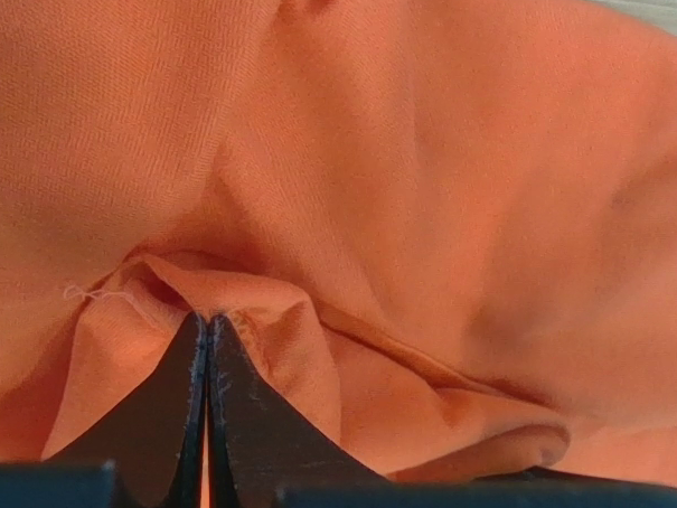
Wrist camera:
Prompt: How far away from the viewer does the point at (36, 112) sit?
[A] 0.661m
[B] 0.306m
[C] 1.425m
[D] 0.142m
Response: D

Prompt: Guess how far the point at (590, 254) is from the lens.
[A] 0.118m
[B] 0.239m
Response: B

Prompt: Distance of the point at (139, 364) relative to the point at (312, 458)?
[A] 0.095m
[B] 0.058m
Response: A

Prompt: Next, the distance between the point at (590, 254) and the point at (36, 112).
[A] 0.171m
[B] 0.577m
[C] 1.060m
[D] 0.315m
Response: A

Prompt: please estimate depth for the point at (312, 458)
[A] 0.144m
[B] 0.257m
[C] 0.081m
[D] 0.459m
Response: C

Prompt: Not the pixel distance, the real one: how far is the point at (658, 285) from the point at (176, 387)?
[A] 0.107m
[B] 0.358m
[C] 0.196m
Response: C

